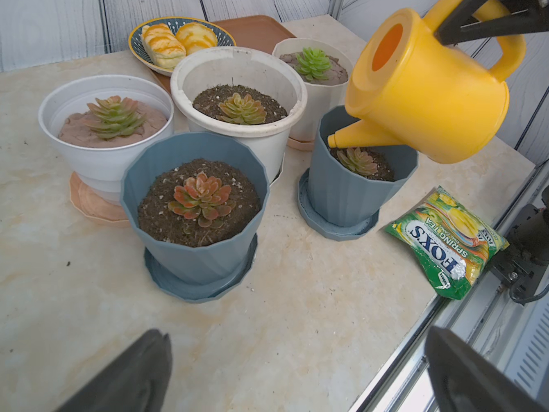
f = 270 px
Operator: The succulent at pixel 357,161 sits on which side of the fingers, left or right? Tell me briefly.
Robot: Easy: right.
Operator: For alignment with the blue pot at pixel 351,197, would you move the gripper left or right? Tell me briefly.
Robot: My answer: right.
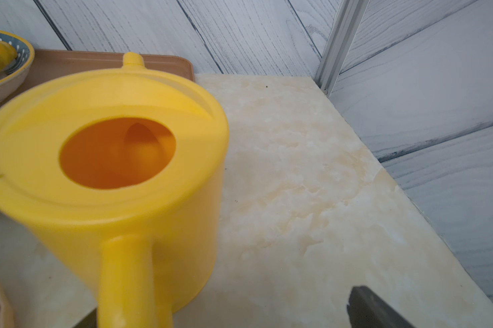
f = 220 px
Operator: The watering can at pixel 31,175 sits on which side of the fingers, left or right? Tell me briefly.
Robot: Easy: left.
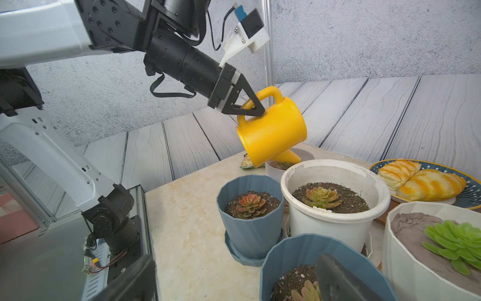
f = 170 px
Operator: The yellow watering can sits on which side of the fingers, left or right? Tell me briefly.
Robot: Easy: right.
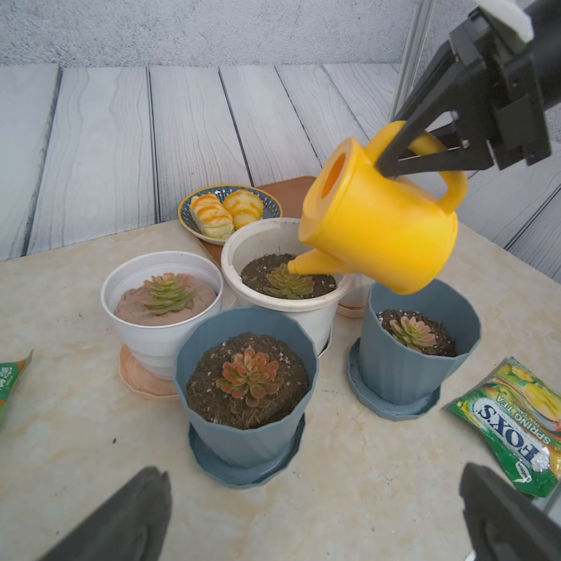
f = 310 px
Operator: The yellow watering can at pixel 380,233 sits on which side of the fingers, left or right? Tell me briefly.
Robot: Easy: right.
